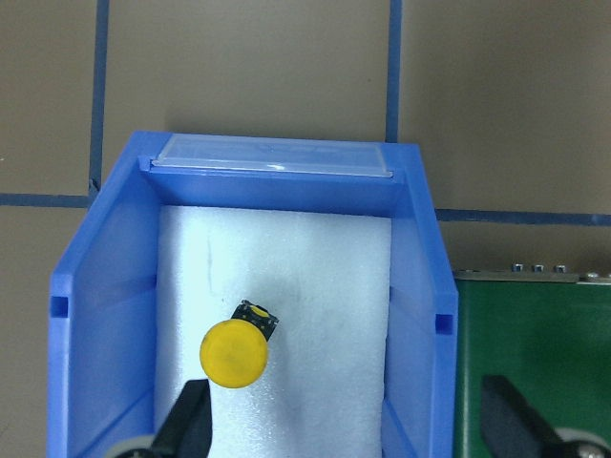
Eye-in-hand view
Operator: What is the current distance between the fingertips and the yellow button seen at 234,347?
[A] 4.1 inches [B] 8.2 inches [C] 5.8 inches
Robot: [A]
